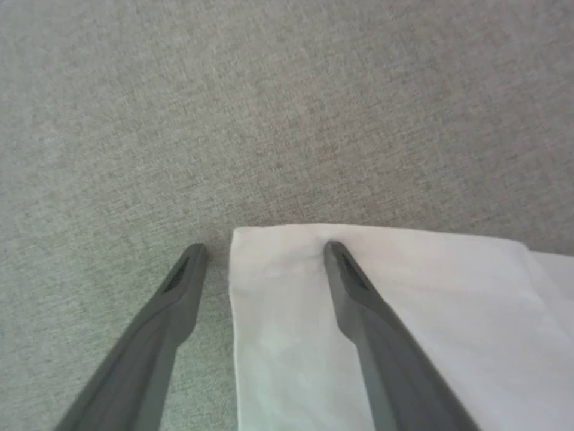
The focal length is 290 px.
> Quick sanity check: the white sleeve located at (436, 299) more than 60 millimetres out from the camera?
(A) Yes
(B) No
(A)
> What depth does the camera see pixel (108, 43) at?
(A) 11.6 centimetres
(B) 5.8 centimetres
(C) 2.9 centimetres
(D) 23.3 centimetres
(A)
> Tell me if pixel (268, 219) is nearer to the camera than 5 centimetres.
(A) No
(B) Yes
(A)
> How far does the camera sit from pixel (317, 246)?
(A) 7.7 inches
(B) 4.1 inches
(B)
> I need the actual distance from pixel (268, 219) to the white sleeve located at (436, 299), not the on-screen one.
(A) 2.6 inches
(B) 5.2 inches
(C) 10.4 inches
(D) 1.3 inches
(A)
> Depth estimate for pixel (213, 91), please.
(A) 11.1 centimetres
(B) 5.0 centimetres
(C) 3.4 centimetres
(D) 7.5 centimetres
(A)
